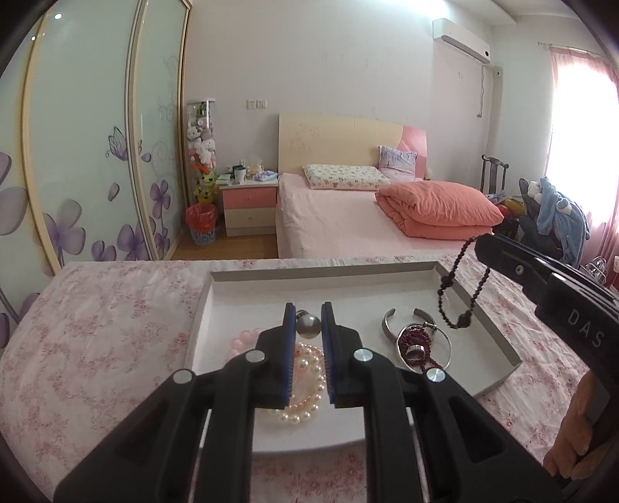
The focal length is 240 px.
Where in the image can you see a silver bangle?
(444, 348)

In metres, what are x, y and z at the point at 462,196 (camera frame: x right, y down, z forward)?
(0.869, -0.315, 1.112)

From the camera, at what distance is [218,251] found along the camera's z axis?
5.726 feet

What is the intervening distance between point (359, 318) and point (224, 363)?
15.7cm

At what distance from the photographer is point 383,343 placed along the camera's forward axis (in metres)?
0.235

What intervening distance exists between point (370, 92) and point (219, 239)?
191.3 centimetres

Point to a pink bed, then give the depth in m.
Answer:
[340,219], 1.272 m

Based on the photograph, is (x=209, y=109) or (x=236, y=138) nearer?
(x=209, y=109)

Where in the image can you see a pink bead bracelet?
[243, 341]

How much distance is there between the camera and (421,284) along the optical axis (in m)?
0.320

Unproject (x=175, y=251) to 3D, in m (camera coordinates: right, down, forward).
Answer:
(-1.074, -0.011, 1.705)

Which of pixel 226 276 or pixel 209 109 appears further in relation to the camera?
pixel 209 109

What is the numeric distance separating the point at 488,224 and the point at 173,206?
7.427 feet

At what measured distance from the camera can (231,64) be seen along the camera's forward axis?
149.0 cm

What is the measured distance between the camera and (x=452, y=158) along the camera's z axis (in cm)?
223.9

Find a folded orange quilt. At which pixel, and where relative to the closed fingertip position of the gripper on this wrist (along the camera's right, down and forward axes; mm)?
(436,209), offset (645, -249, 926)

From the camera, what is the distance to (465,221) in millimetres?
1072

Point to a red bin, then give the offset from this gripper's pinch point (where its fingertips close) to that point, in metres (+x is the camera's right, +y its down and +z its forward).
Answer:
[201, 223], offset (-0.826, -0.258, 1.577)

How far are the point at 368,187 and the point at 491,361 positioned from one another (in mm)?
1688

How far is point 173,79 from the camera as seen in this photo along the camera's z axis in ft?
4.268

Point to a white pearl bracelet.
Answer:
(305,370)

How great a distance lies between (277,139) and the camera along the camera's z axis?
75.65 inches

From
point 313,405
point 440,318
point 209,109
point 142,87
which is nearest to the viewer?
point 313,405
